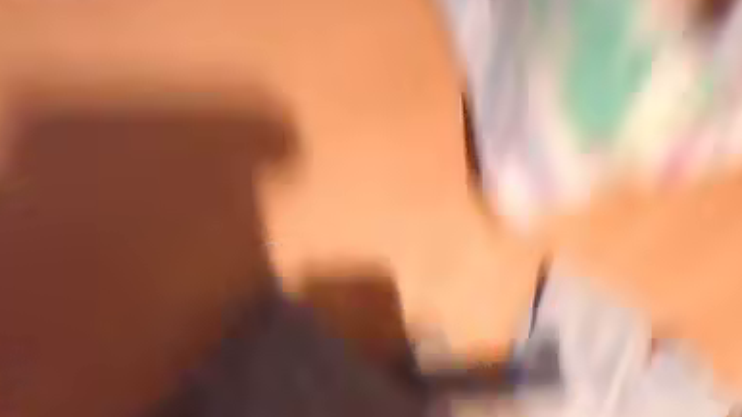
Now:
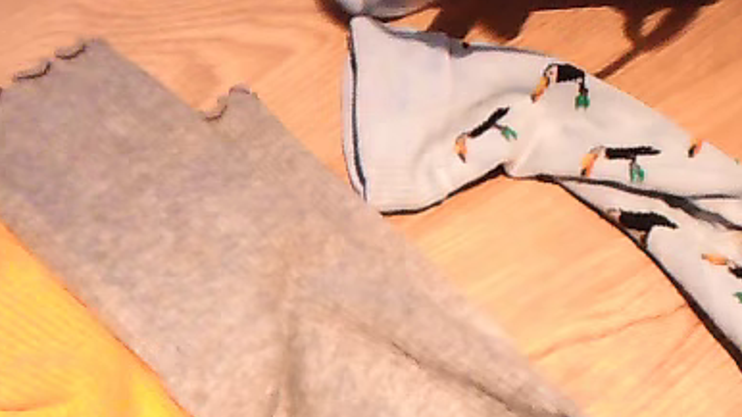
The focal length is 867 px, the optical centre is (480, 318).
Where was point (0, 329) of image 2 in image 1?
out of view
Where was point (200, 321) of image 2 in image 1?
out of view
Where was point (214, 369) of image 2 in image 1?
out of view
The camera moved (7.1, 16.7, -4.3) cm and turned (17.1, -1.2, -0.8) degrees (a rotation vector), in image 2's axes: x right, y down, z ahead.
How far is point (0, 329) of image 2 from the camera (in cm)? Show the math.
In image 1: out of view, so can't triangulate
Depth ≈ 24.1 cm
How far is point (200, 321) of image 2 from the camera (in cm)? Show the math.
In image 1: out of view, so can't triangulate
Depth ≈ 24.7 cm
